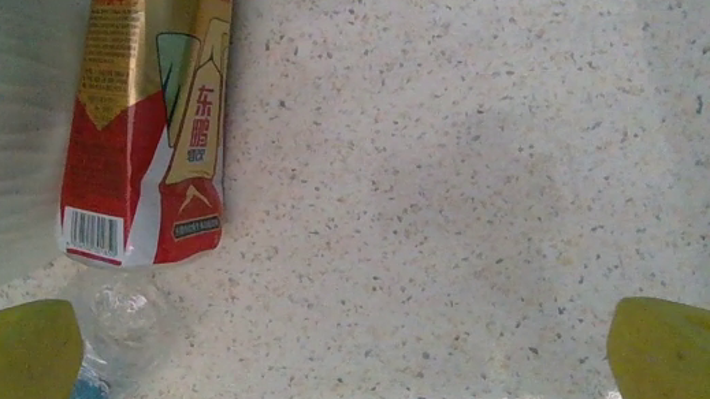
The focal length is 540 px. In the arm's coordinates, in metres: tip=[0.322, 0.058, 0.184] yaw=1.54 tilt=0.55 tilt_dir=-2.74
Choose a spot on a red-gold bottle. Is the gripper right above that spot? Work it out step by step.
Red-gold bottle: at (149, 115)
Where the gripper would land: (429, 211)
Gap right in the picture ≈ -0.110 m
Gap up in the picture ≈ 0.046 m
Picture right, in the arm's axes = (cos(yaw), sin(yaw)) = (cos(1.54), sin(1.54)) = (0.031, 1.000)
Picture up, in the arm's axes = (-sin(yaw), cos(yaw)) = (-1.000, 0.031)
Move = gap right · picture right + gap up · picture up = -0.110 · (0.031, 1.000) + 0.046 · (-1.000, 0.031) = (-0.049, -0.109) m
Target = tip + move = (0.322, 0.058) + (-0.049, -0.109) = (0.273, -0.051) m
Length of the move = √((-0.049)² + (-0.109)²) = 0.120 m
Lined up (within 0.02 m)? 0.120 ≥ 0.02, so no
